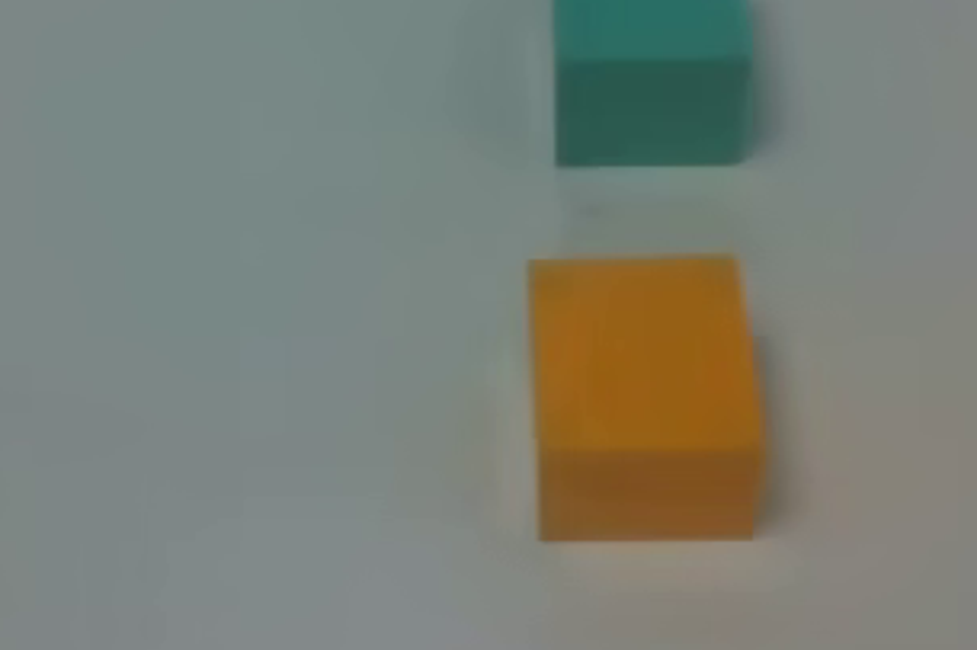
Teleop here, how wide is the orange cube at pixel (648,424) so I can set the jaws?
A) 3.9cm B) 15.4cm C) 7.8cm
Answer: A
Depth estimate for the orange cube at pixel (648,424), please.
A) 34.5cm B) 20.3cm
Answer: A
